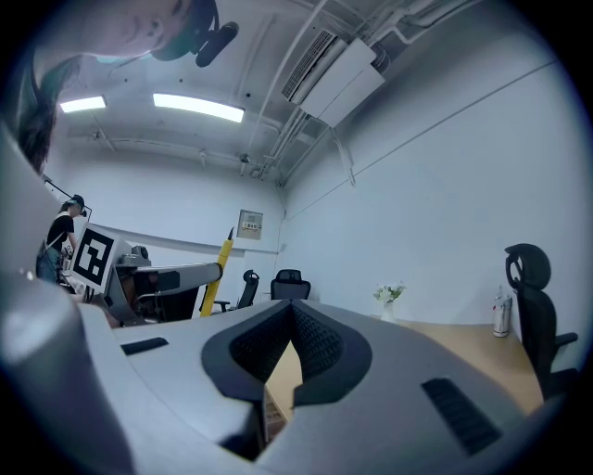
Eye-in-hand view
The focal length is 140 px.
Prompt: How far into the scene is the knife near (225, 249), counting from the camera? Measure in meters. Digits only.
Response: 0.19

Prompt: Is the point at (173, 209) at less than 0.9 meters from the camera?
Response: Nope.

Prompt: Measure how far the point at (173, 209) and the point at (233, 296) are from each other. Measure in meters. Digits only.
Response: 1.92

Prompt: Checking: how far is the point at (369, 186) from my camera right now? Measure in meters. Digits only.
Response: 1.23

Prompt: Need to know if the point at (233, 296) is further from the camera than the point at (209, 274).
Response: Yep.

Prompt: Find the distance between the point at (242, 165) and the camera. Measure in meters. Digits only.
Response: 2.41

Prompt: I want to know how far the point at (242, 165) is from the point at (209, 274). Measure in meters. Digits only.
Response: 2.78

